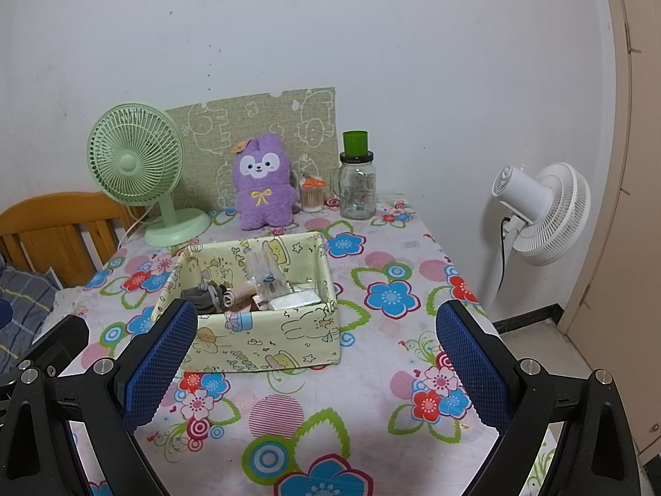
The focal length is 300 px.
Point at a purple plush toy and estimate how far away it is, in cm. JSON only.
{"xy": [262, 166], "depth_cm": 64.8}
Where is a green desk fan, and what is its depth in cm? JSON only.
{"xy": [135, 146], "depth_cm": 47.8}
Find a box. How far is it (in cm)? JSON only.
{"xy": [303, 336], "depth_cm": 28.6}
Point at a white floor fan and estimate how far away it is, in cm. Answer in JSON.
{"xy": [550, 203], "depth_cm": 58.6}
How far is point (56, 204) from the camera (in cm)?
70.4
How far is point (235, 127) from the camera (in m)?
0.70
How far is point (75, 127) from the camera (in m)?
0.65
